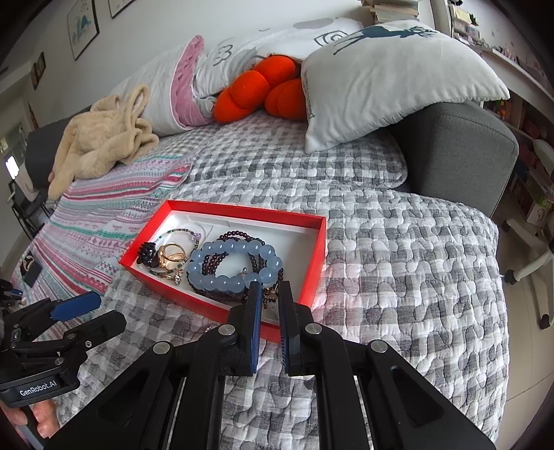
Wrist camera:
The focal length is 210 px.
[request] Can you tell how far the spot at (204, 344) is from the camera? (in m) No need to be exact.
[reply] 0.07 meters.
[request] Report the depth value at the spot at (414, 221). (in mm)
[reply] 209 millimeters.
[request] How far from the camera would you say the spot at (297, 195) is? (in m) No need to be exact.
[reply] 0.28 meters.
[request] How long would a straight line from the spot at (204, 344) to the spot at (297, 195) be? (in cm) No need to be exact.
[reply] 24 centimeters.
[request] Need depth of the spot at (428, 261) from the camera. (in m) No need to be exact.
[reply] 0.17 meters.
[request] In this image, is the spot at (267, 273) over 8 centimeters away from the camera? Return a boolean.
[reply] True
